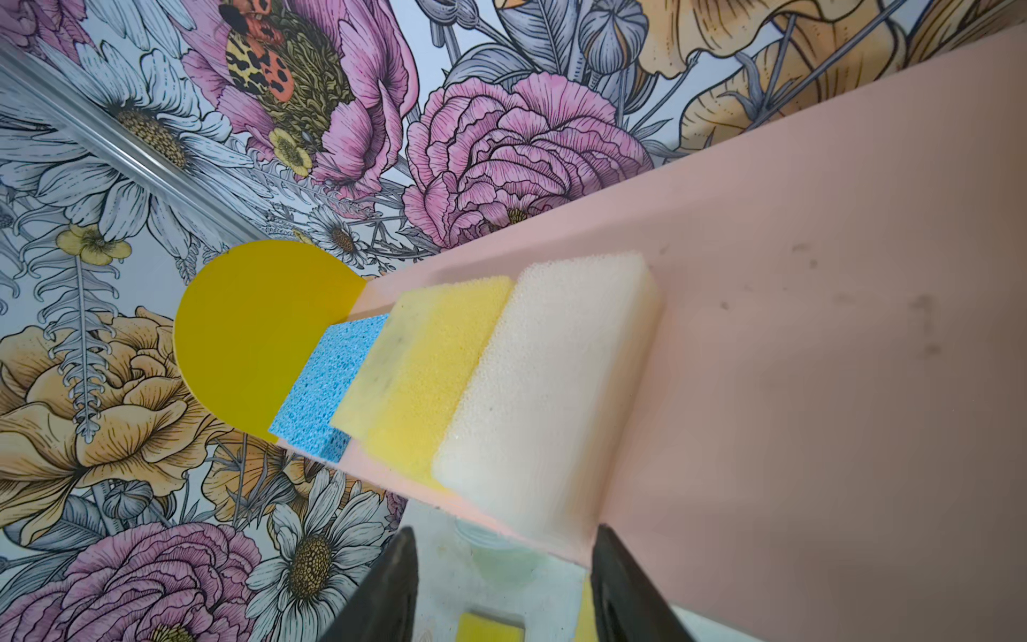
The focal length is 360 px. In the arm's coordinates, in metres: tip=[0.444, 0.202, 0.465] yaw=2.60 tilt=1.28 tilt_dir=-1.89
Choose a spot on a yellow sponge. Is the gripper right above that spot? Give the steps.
Yellow sponge: pixel (401, 399)
Spot straight below the gripper: (584, 579)
Error right in the image ≈ -0.089 m
Error up in the image ≈ 0.091 m
Image right, in the arm's axes = (cos(yaw), sin(yaw)) = (cos(2.60), sin(2.60)) = (-0.857, 0.516)
Image up, in the arm's axes = (-sin(yaw), cos(yaw)) = (-0.516, -0.857)
Move = error right × image right + error up × image up = -0.089 × (-0.857, 0.516) + 0.091 × (-0.516, -0.857) = (0.029, -0.124) m
Goal = tip + move = (0.444, 0.202) + (0.029, -0.124) = (0.473, 0.078) m
Length of the move = √(0.029² + (-0.124)²) = 0.127 m
Lined up (within 0.02 m)? 0.127 ≥ 0.02, so no
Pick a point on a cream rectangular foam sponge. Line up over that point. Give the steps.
Cream rectangular foam sponge: pixel (526, 451)
Spot straight below the gripper: (584, 579)
Error right in the image ≈ -0.007 m
Error up in the image ≈ 0.038 m
Image right, in the arm's axes = (cos(yaw), sin(yaw)) = (cos(2.60), sin(2.60)) = (-0.857, 0.516)
Image up, in the arm's axes = (-sin(yaw), cos(yaw)) = (-0.516, -0.857)
Move = error right × image right + error up × image up = -0.007 × (-0.857, 0.516) + 0.038 × (-0.516, -0.857) = (-0.014, -0.036) m
Goal = tip + move = (0.444, 0.202) + (-0.014, -0.036) = (0.430, 0.166) m
Length of the move = √((-0.014)² + (-0.036)²) = 0.039 m
Lined up before moving (within 0.02 m)? 0.039 ≥ 0.02, so no
